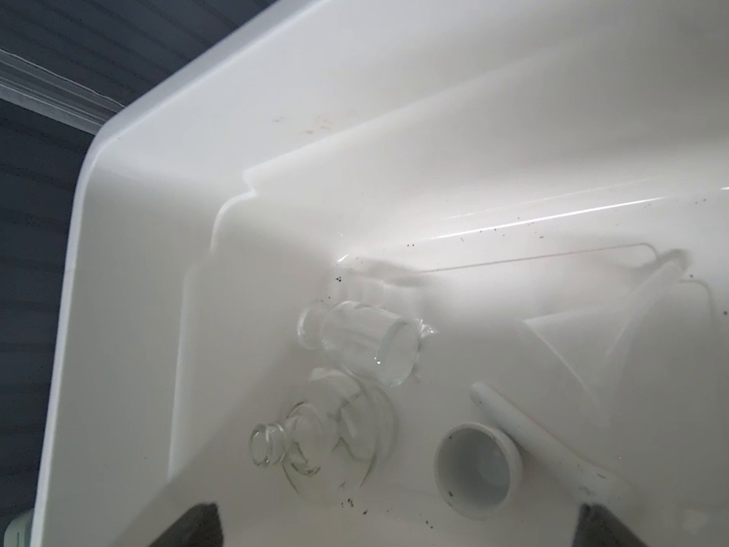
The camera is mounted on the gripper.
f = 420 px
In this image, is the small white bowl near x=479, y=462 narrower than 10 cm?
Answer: Yes
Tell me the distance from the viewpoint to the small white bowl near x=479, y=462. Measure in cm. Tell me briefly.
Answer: 22 cm, roughly.
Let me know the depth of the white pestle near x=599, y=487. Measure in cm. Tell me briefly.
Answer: Around 21 cm.
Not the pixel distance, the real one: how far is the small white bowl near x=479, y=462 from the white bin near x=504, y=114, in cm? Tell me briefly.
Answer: roughly 16 cm
